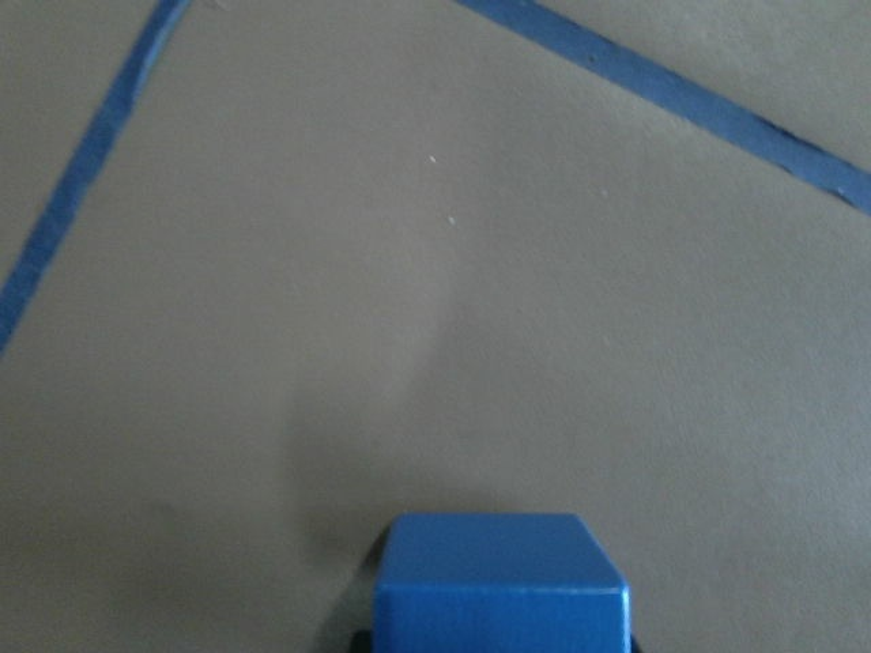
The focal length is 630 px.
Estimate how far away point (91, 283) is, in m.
0.184
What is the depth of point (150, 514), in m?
0.181
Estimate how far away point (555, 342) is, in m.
0.176
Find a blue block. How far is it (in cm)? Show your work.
Pixel: (470, 584)
Endpoints: (377, 582), (625, 582)
Size in pixels = 625 − 377 = 248 px
True size ≈ 4.8 cm
Depth = focal length × true size ÷ size in pixels = 630 × 4.8 ÷ 248 = 12.2 cm
